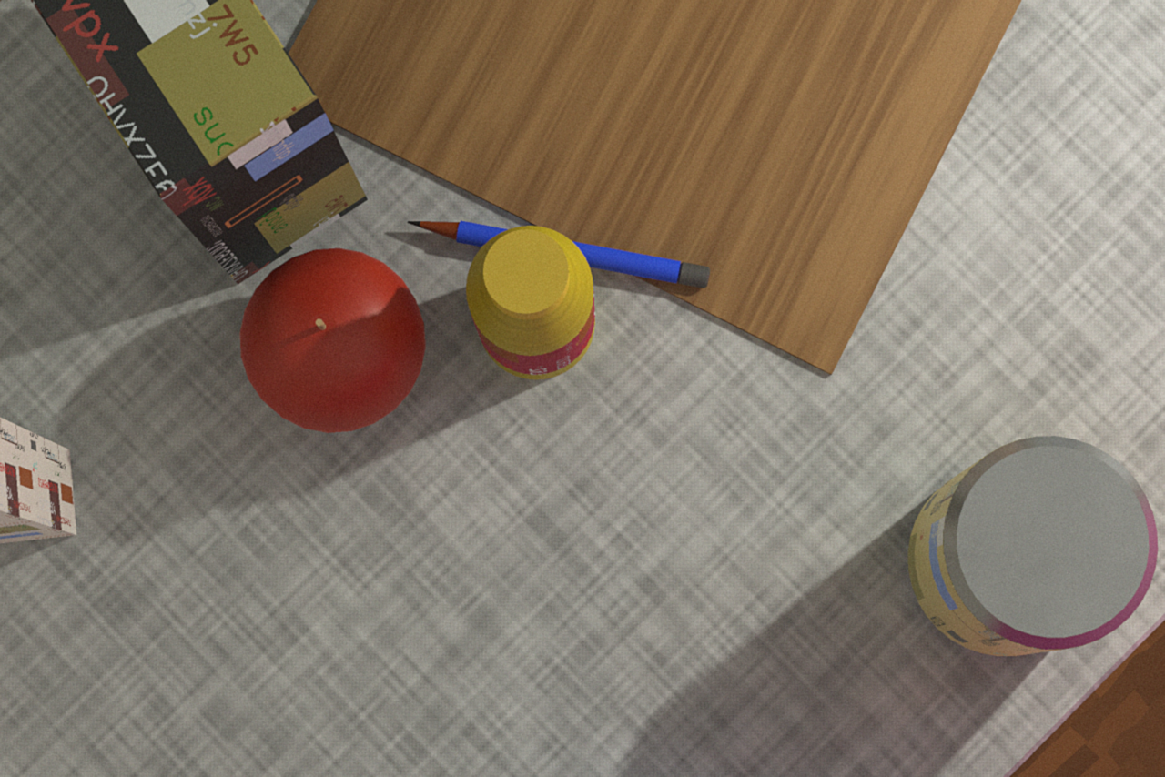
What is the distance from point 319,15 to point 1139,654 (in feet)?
3.075

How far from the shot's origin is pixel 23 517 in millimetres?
845

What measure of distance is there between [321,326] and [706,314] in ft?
0.531

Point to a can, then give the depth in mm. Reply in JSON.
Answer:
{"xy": [1034, 549], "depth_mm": 814}

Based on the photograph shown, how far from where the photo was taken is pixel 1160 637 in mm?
1672

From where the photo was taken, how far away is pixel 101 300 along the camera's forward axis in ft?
3.091

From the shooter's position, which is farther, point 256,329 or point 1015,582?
point 256,329

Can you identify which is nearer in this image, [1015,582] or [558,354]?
[1015,582]

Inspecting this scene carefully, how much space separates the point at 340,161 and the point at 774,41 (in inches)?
7.53

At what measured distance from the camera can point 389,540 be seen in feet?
3.043

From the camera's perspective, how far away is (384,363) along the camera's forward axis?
88.0 centimetres

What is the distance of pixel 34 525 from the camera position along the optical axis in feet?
2.872

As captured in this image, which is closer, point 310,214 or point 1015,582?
point 1015,582

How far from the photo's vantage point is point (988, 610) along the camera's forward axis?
0.811 m

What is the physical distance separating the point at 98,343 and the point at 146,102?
18.0 cm

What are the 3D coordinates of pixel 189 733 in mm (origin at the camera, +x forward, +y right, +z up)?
(919, -152, -134)

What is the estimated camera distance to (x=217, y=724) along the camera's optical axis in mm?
919

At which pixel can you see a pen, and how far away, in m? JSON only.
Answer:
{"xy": [591, 251], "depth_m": 0.930}

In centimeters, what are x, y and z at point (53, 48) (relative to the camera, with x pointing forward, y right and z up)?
(95.6, -21.4, 13.7)
